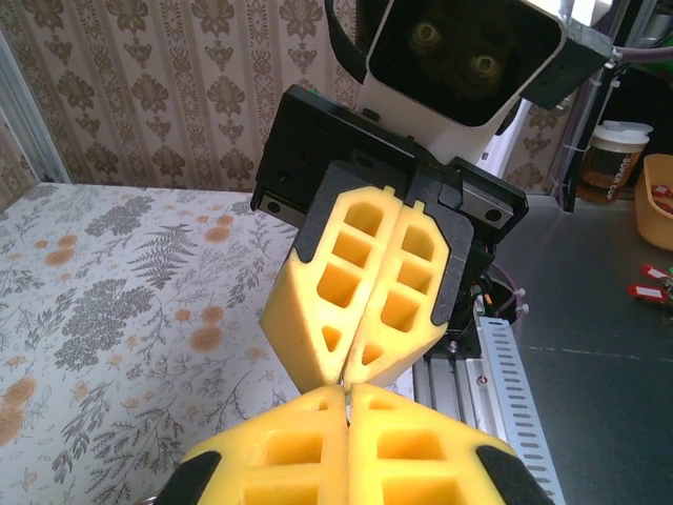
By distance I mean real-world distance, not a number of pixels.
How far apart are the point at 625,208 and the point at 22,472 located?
95.3 cm

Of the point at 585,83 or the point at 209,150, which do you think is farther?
the point at 209,150

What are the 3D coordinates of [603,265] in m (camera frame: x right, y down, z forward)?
(0.408, 0.019, 0.629)

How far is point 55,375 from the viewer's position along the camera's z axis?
1.532 ft

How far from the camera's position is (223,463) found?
2.42 inches

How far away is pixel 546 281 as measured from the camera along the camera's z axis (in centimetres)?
60.1

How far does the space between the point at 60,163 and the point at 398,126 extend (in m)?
0.931

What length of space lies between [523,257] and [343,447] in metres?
0.646

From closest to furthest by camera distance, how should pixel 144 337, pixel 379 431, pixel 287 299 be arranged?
pixel 379 431 < pixel 287 299 < pixel 144 337

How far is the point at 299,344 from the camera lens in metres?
0.109

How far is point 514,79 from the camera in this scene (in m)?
0.109

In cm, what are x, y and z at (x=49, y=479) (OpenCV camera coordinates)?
(-27.3, 21.3, 38.2)

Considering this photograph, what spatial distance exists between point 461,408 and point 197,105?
0.662m

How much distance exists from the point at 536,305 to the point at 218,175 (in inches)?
24.86

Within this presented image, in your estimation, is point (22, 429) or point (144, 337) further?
point (144, 337)

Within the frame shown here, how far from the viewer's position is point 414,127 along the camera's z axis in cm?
14.9

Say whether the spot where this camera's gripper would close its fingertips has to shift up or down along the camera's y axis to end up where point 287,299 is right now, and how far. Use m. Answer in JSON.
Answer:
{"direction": "up", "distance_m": 0.022}

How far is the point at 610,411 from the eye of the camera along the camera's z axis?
444 millimetres

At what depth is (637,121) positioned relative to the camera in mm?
714

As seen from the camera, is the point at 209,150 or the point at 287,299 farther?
the point at 209,150

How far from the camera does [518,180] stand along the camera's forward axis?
0.783m

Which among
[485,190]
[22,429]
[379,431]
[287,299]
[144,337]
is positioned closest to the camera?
[379,431]

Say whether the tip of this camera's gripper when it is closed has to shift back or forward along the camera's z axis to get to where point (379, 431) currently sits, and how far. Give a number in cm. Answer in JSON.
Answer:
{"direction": "back", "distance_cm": 2.3}

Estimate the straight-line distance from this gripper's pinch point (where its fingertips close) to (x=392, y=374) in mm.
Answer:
26

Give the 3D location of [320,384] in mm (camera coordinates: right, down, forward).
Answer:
(-5, 33, 103)

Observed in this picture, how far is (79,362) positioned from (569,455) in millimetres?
550

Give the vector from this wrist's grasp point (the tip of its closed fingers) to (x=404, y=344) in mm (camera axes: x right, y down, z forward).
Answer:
(16, -10, 18)
